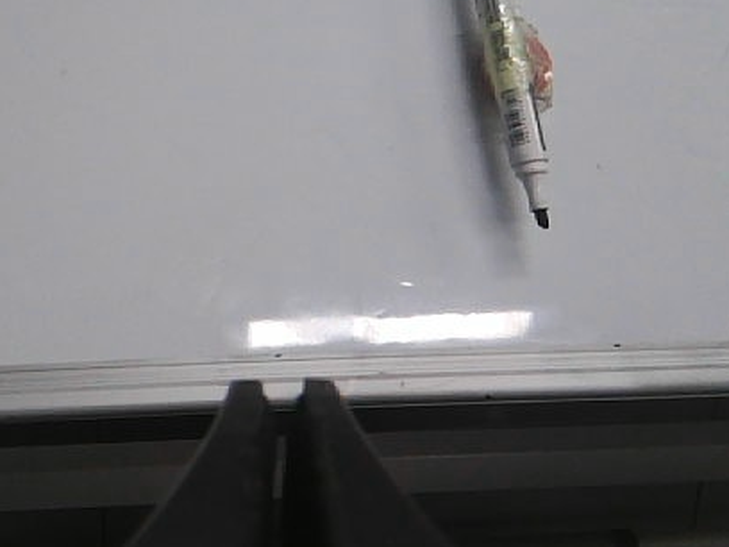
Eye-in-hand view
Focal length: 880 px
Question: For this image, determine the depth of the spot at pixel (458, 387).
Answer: The spot at pixel (458, 387) sits about 13.9 in away.

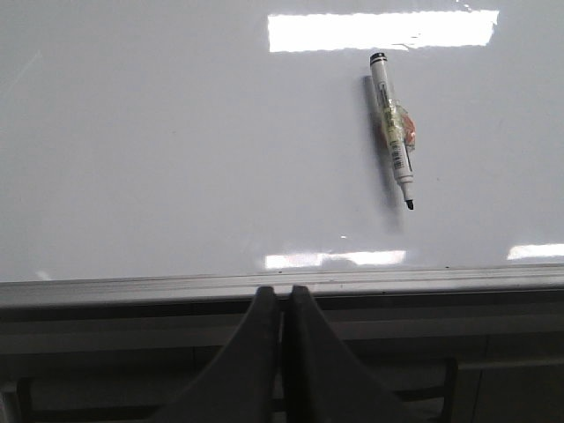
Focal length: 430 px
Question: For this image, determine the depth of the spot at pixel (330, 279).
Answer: The spot at pixel (330, 279) sits about 13.5 in away.

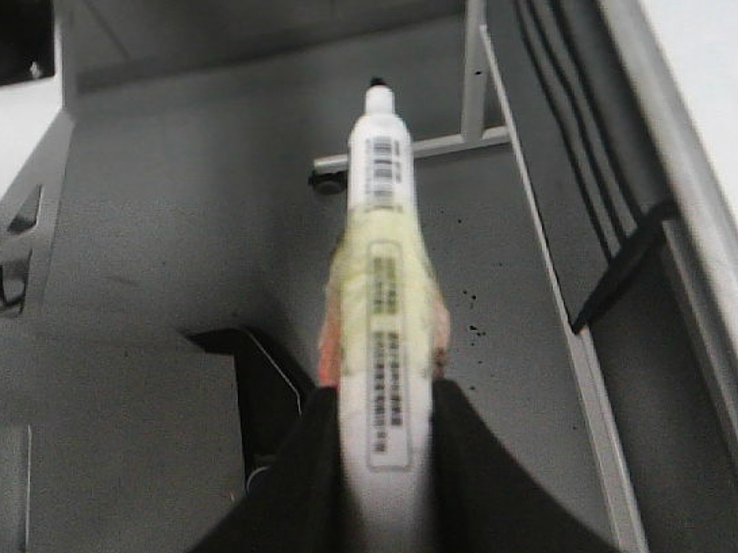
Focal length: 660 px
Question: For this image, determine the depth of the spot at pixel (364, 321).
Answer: The spot at pixel (364, 321) sits about 4.3 in away.

